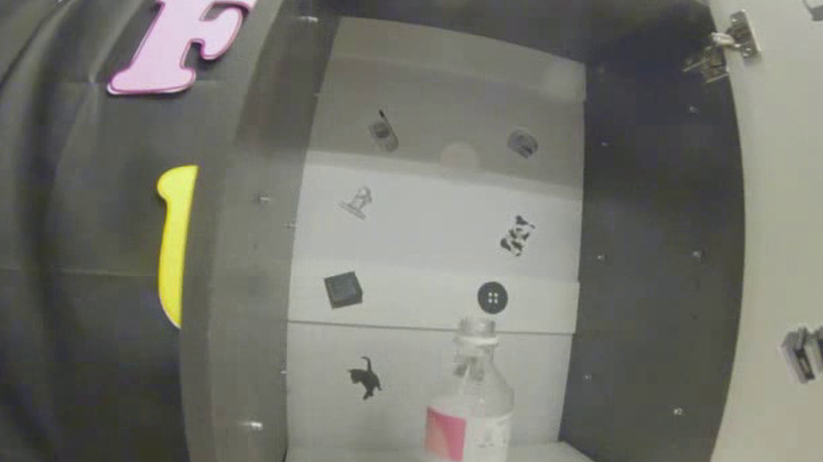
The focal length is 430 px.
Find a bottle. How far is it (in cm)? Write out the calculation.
Position in the image: (472, 399)
Opposite edges: (426, 429), (510, 438)
Size in the image = sqrt((510 - 426)^2 + (438 - 429)^2) = 84 px
Physical size ≈ 6.1 cm
Depth = focal length * physical size / size in the image = 430 * 6.1 / 84 = 31.2 cm
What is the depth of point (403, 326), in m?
0.472
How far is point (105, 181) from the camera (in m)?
0.508
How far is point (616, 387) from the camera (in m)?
0.447
